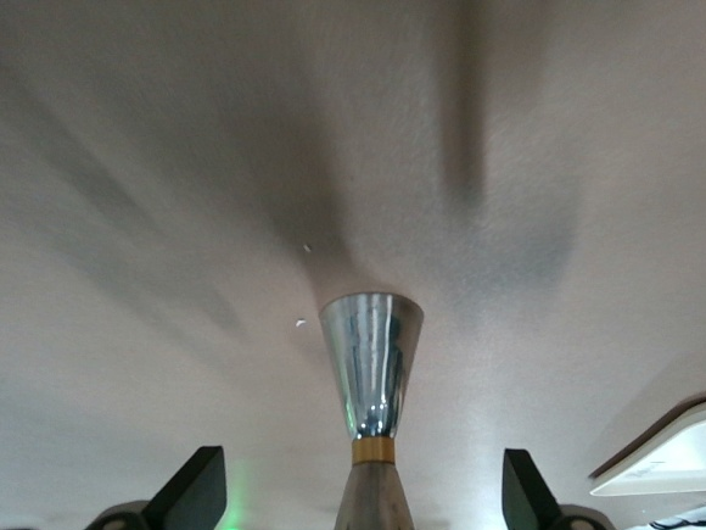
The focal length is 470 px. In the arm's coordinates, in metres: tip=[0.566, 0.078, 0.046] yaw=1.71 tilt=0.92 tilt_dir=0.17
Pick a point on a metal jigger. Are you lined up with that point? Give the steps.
Metal jigger: at (371, 328)
Spot straight below the gripper: (361, 331)
Offset right in the image ~ 0.005 m
Offset up in the image ~ 0.023 m
Image right, in the arm's axes = (cos(yaw), sin(yaw)) = (cos(1.71), sin(1.71)) = (-0.139, 0.990)
Image up, in the arm's axes = (-sin(yaw), cos(yaw)) = (-0.990, -0.139)
Move = offset right * image right + offset up * image up = 0.005 * (-0.139, 0.990) + 0.023 * (-0.990, -0.139) = (-0.023, 0.002) m
Target = tip + move = (0.566, 0.078) + (-0.023, 0.002) = (0.543, 0.080) m
Length of the move = sqrt((-0.023)**2 + 0.002**2) = 0.023 m
Lined up (within 0.02 m)? 0.023 >= 0.02, so no
